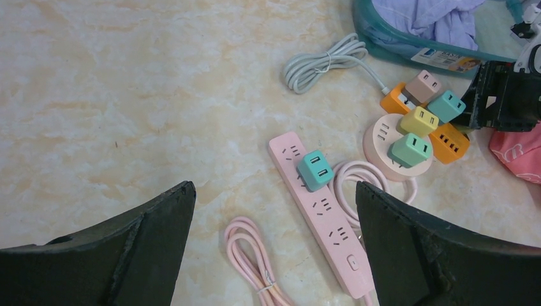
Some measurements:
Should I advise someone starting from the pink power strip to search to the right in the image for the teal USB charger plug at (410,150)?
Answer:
Yes
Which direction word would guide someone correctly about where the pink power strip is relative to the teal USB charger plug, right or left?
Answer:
Left
